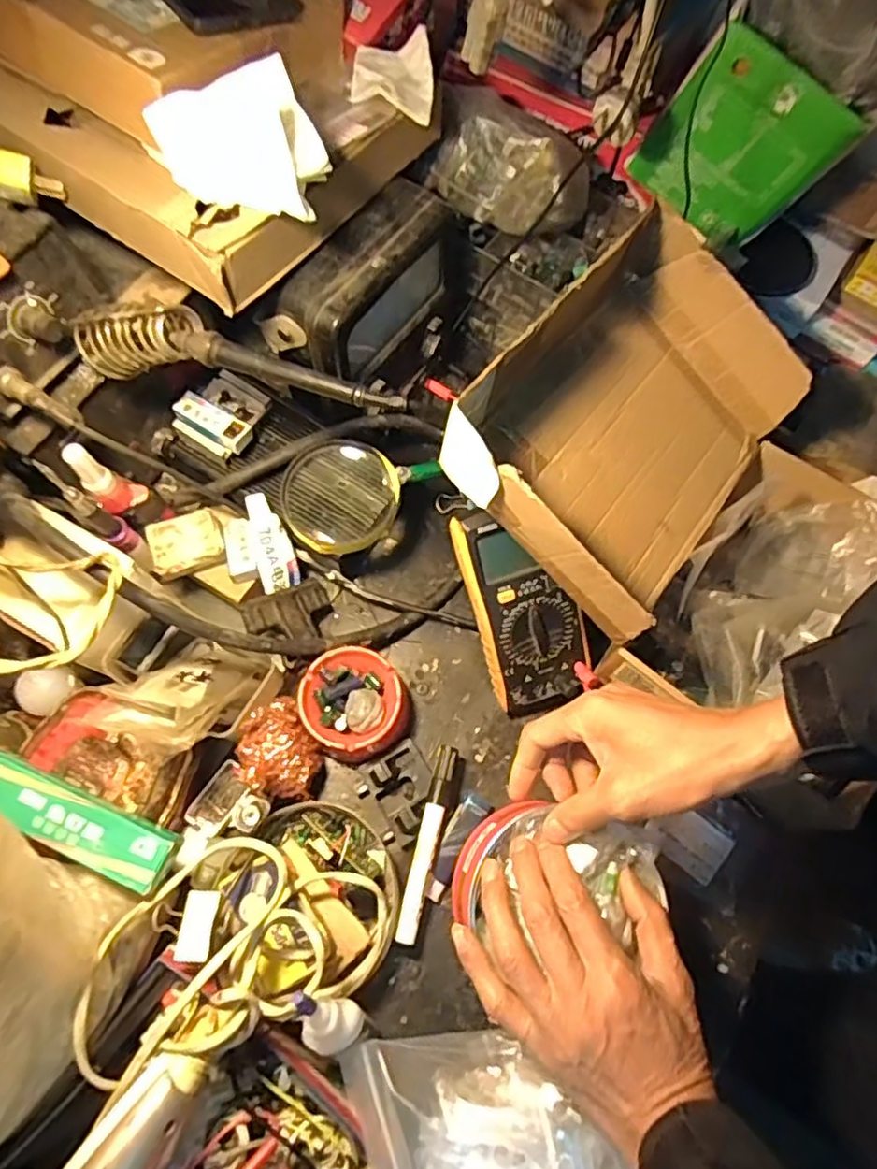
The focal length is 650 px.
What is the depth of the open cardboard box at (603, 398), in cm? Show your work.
Opposite edges: (759, 307), (522, 547)
Real size across the view: about 24.6 cm
Size in pixels = sqrt((759 - 522)^2 + (547 - 307)^2) = 337 px
Depth = focal length * real size / size in pixels = 650 * 24.6 / 337 = 47.4 cm
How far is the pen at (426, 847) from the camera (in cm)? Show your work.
Opposite edges: (452, 747), (401, 946)
Real size across the view: about 15.2 cm
Size in pixels = sqrt((452 - 401)^2 + (946 - 747)^2) = 205 px
Depth = focal length * real size / size in pixels = 650 * 15.2 / 205 = 48.2 cm
